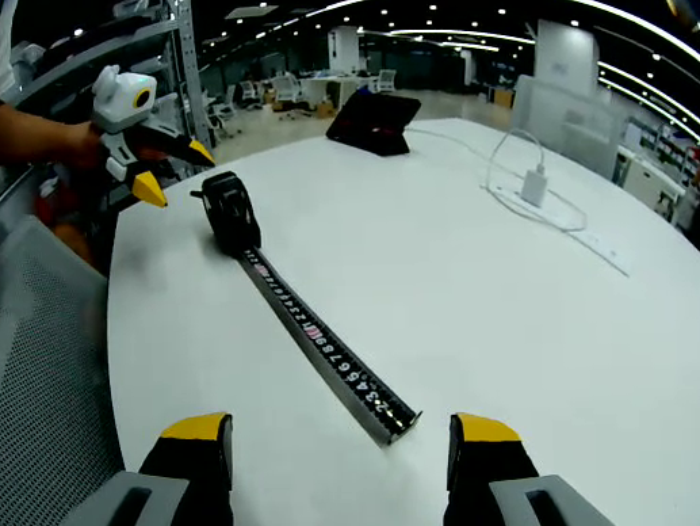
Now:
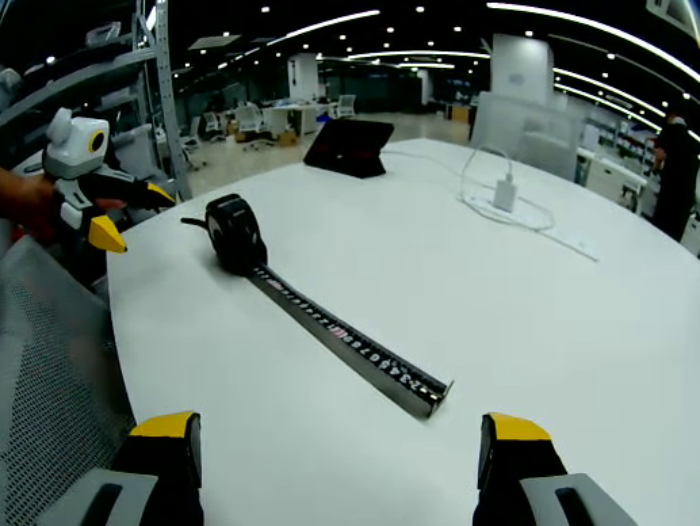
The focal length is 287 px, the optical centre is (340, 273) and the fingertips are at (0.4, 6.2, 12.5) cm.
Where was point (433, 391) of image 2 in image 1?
[400, 417]
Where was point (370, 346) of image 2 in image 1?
[342, 352]
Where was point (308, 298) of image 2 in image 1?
[291, 289]
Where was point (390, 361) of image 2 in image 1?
[360, 373]
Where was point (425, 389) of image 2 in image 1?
[392, 413]
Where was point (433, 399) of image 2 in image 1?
[398, 426]
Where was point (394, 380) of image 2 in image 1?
[359, 397]
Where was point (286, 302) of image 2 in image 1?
[268, 292]
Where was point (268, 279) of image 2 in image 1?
[257, 264]
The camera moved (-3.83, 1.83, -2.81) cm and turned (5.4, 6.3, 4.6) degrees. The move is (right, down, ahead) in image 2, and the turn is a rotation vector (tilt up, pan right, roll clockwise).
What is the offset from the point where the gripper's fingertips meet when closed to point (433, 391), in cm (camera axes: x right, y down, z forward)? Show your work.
In image 1: (400, 417)
Lens distortion: large, but it mostly cancels out here
With the camera's turn undone = (400, 417) rotated by (-5.4, -6.3, -4.6) degrees = (383, 445)
Parallax in y = 445 - 391 = 54 px
Pixels from centre = 445 - 273 = 172 px
Depth = (focal length * move down - pixels from centre * move ahead) / parallax = (287 * 1.83 - 172 * (-2.81)) / 54 = (525.21 - (-483.32)) / 54 = 1008.53 / 54 = 18.7 cm
Right of the camera: about 6.7 cm
Down from the camera: about 8.5 cm
Offset = (right, down, depth) - fingertips = (6.7, 8.5, 18.7) - (0.4, 6.2, 12.5) = (6.3, 2.3, 6.2) cm
Would closing now pinch that exact spot? no
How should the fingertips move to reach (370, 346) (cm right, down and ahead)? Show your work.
In image 1: (342, 352)
Lens distortion: small
With the camera's turn undone = (342, 352) rotated by (-5.4, -6.3, -4.6) degrees = (318, 383)
Parallax in x = 318 - 370 = -52 px
Pixels from centre = 318 - 340 = -22 px
Depth = (focal length * move right - pixels from centre * move ahead) / parallax = (287 * (-3.83) - (-22) * (-2.81)) / (-52) = (-1099.21 - 61.82) / (-52) = -1161.03 / (-52) = 22.3 cm
Right of the camera = (x - centre x) * depth / focal length = (370 - 340) * 22.3 / 287 = 2.3 cm
Down from the camera = (y - centre y) * depth / focal length = (346 - 273) * 22.3 / 287 = 5.7 cm
Offset = (right, down, depth) - fingertips = (2.3, 5.7, 22.3) - (0.4, 6.2, 12.5) = (1.9, -0.5, 9.8) cm
Would closing now pinch that exact spot? no
